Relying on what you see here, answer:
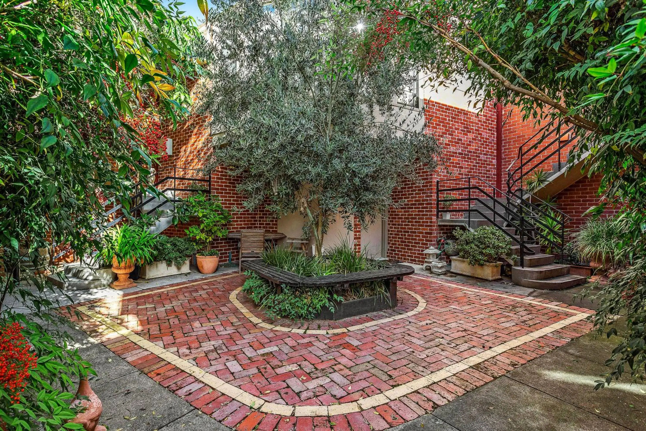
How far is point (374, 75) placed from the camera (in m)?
5.22

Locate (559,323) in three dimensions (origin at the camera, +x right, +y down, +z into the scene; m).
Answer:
(3.00, 1.37, 3.92)

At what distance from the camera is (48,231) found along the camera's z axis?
1.88m

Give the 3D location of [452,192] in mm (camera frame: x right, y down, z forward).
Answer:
(3291, -586, 7832)

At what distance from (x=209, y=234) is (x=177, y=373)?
4.53m

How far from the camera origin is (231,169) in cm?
756

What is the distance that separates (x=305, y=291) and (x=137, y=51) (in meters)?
3.28

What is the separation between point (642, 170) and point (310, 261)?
382 centimetres

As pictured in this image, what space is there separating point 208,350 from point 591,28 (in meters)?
3.71

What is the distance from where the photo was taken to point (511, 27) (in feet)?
6.20

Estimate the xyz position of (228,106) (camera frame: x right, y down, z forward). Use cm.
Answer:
(-169, -193, 551)

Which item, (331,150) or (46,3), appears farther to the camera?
(331,150)

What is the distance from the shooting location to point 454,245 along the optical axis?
6926 millimetres

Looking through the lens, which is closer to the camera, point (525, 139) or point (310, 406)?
point (310, 406)

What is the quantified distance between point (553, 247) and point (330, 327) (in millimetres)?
5995

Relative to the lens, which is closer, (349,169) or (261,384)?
(261,384)

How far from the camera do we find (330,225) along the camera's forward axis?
24.1ft

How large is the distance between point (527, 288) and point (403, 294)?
242cm

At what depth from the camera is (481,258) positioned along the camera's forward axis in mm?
6016

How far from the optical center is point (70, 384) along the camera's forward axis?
160 centimetres

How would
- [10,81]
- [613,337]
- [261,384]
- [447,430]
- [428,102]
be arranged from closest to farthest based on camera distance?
[10,81] → [447,430] → [261,384] → [613,337] → [428,102]

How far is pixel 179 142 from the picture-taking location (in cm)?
837

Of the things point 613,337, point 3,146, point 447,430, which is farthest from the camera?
point 613,337
